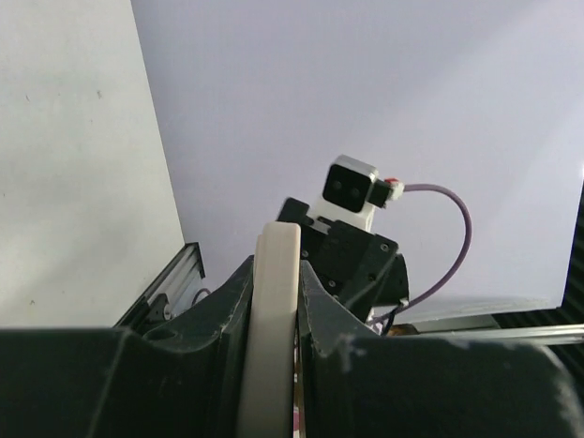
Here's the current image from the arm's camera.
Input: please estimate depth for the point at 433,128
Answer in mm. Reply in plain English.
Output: From the viewpoint of this photo, the point at 433,128 is 782 millimeters away.
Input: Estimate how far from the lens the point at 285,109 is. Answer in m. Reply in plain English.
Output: Seen from the camera, the point at 285,109 lies at a depth of 0.764 meters.
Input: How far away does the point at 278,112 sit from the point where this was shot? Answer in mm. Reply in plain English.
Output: The distance from the camera to the point at 278,112 is 765 millimeters.
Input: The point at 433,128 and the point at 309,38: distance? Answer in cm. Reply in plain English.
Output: The point at 433,128 and the point at 309,38 are 31.7 centimeters apart.
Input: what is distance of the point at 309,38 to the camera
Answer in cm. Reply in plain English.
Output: The point at 309,38 sits 71.5 centimeters from the camera.
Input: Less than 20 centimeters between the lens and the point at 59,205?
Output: No.
